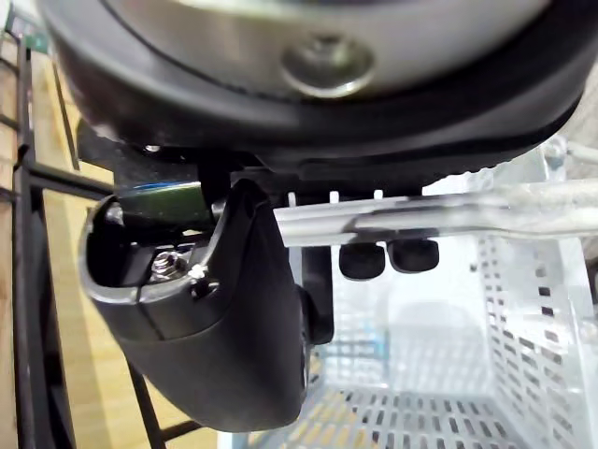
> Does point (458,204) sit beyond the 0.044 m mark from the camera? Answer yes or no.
yes
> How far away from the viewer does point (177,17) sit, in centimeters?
3.9 cm
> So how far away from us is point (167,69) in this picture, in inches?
1.8 in
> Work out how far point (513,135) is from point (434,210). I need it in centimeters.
3.9 cm
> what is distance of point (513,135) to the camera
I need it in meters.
0.062 m
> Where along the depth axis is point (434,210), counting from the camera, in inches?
3.9 in
